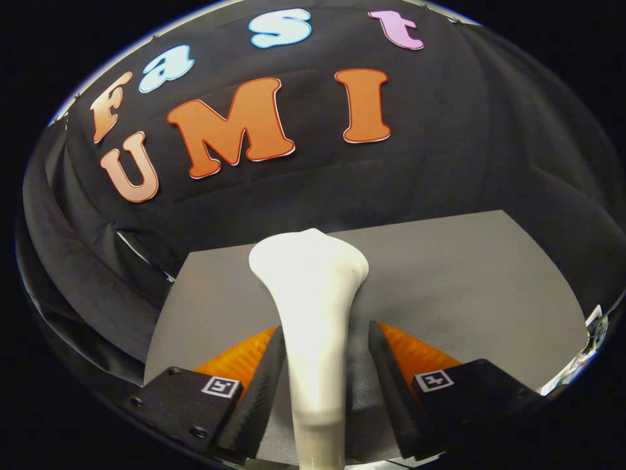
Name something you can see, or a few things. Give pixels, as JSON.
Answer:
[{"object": "white garment steamer", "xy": [310, 307]}]

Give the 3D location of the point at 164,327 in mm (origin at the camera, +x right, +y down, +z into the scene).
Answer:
(-198, 135, 204)

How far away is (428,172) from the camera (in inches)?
30.25

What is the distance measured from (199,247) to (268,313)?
2.668 feet

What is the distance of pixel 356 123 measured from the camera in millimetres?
620

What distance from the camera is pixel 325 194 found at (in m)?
0.789

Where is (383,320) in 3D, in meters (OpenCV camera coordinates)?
(0.064, 0.090, 0.173)

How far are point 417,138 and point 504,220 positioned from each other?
0.582 metres

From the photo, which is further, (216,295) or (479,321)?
(216,295)

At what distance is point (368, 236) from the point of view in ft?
0.917

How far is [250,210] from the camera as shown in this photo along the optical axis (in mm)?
783

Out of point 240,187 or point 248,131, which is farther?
point 240,187

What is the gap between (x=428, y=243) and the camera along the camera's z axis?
246 millimetres

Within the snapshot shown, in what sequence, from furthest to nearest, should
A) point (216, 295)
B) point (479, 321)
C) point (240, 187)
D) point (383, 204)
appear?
point (383, 204) → point (240, 187) → point (216, 295) → point (479, 321)

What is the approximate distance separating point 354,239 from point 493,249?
0.196 m

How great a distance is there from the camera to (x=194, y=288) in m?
0.260

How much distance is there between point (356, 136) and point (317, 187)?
255 millimetres

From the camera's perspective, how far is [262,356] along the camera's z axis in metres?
0.100
